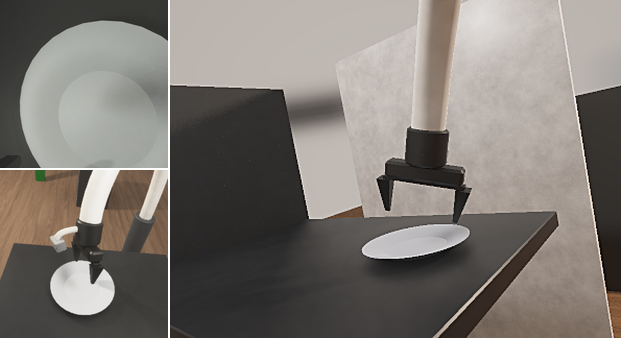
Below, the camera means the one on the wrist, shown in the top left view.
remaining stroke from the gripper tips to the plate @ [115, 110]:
5.0 centimeters
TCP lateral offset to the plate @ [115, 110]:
1.0 centimeters to the right
